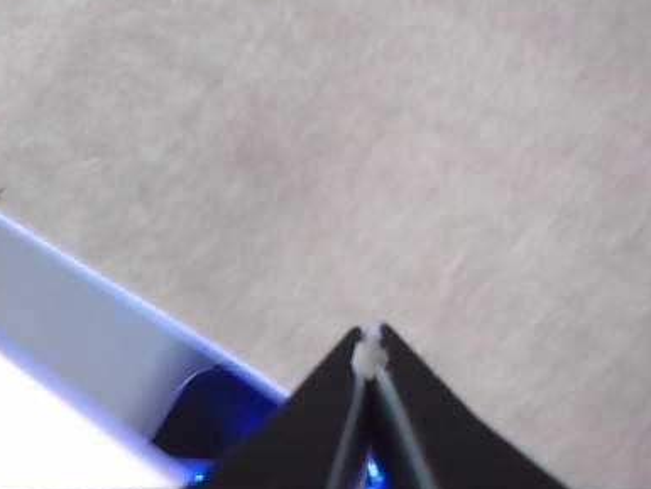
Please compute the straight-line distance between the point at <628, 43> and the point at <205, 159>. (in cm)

Around 19.0 cm.

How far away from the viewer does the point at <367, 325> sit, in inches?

Around 12.3 in.

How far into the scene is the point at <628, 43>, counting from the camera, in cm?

Around 30.1 cm.

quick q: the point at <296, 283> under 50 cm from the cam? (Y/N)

Y.

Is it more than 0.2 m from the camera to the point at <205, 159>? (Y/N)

Y.

